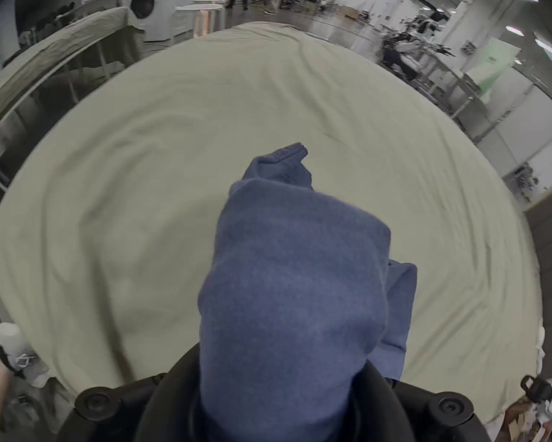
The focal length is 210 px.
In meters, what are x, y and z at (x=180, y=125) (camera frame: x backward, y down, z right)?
(-0.233, -0.126, -0.123)

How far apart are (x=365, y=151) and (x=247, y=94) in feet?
0.69

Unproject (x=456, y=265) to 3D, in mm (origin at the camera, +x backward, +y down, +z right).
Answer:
(-236, 62, 285)

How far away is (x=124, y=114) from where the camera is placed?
0.23 m

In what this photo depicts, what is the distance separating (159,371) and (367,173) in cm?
32.8

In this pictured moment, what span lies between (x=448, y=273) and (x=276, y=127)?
1.061 feet

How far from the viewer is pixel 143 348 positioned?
12.4 centimetres

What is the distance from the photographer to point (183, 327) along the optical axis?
14.0cm

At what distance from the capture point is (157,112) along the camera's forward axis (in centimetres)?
23.5

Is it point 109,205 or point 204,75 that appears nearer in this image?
point 109,205

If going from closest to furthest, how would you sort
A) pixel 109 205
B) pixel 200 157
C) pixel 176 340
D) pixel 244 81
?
pixel 176 340
pixel 109 205
pixel 200 157
pixel 244 81

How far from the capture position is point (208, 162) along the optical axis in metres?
0.21

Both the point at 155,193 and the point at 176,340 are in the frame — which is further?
the point at 155,193

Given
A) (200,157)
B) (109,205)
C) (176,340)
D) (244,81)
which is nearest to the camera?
(176,340)

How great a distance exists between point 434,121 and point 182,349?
864 mm

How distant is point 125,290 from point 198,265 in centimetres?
6.9

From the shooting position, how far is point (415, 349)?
0.17 metres

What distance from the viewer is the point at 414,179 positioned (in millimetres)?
297

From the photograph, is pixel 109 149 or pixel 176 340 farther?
pixel 109 149

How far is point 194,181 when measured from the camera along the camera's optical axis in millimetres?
195

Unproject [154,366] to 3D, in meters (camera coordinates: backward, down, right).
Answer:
(-0.120, 0.116, -0.101)

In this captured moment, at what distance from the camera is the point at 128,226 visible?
0.16 m

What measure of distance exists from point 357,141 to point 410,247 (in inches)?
7.17
